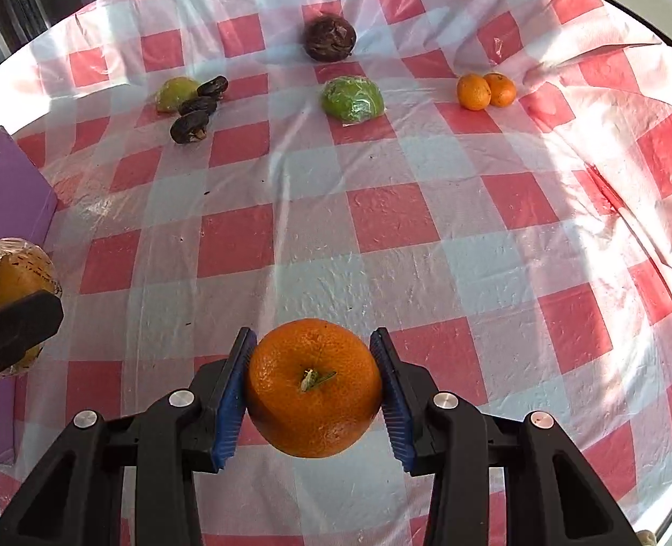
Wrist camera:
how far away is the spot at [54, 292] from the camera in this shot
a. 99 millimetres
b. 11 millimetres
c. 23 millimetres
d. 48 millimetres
a.
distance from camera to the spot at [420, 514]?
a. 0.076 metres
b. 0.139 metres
b.
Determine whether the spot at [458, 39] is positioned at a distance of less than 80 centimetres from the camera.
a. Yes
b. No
a.
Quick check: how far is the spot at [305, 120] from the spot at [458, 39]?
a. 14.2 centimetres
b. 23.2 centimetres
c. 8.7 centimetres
b.
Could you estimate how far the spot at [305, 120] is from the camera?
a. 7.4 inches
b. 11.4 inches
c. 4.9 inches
b.
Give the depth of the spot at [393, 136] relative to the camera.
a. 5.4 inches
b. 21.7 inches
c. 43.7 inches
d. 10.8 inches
d.
